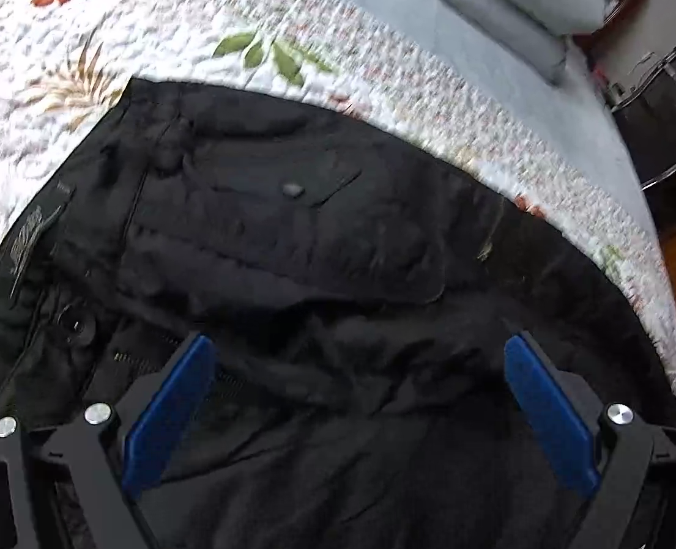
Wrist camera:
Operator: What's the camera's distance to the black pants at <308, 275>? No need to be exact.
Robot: 0.22 meters
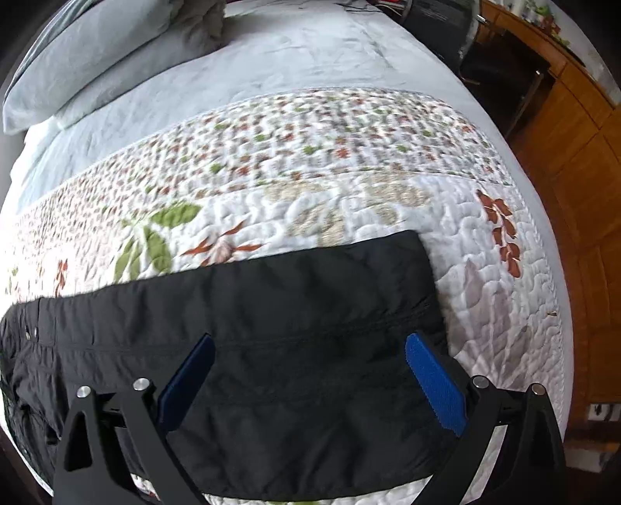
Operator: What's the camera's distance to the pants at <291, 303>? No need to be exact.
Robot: 0.16 meters
